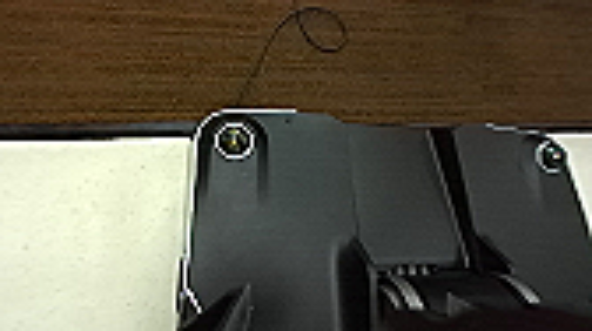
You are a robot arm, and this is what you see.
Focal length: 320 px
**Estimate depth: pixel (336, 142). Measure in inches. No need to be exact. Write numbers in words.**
nineteen inches

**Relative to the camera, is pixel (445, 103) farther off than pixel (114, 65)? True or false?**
true

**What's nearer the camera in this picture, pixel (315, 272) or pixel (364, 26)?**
pixel (315, 272)

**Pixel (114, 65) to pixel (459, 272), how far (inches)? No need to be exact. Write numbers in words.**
thirty-one inches

